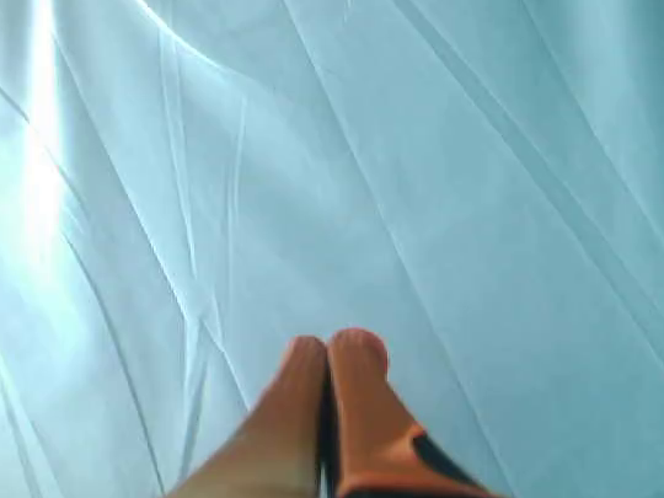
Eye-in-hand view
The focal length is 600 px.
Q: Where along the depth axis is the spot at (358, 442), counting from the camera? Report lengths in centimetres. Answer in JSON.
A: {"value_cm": 8.0}
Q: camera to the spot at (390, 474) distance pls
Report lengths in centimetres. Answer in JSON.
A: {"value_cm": 7.3}
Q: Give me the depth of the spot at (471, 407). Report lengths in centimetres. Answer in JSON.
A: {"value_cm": 31.0}
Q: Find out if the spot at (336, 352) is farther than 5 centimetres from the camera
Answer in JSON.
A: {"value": true}
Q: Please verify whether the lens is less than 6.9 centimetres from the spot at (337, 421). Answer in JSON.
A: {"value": false}
